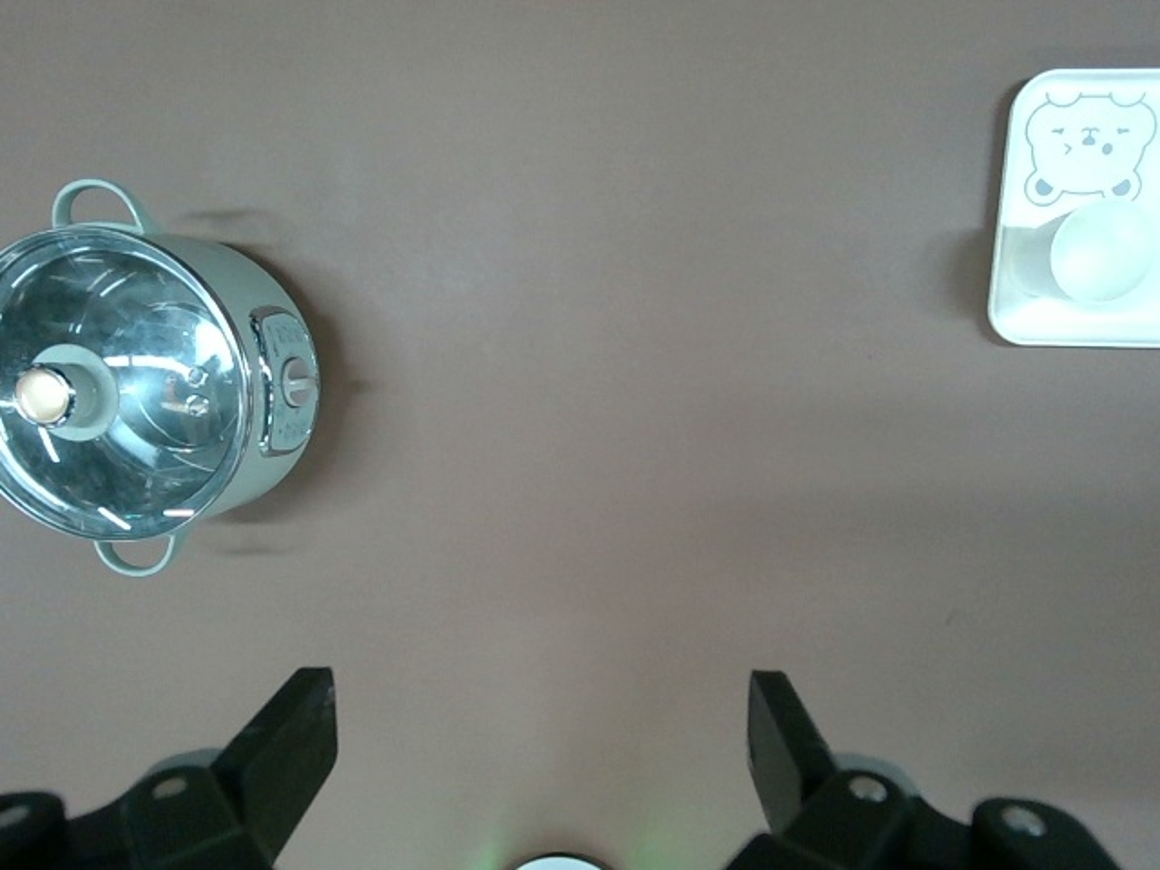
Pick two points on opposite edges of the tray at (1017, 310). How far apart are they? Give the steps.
Real span ≈ 22.5 cm
Opposite edges: (1073, 69), (1073, 347)
Span in pixels = 347 - 69 = 278 px
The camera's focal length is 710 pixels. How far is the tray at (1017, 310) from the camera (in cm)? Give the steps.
Distance = focal length · real span / span in pixels = 710 · 22.5 / 278 = 57.5 cm
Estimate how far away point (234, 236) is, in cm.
64.1
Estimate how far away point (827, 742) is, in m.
0.68
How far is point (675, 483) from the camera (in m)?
0.65
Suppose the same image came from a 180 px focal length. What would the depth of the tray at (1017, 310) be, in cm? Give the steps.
Distance = focal length · real span / span in pixels = 180 · 22.5 / 278 = 14.6 cm
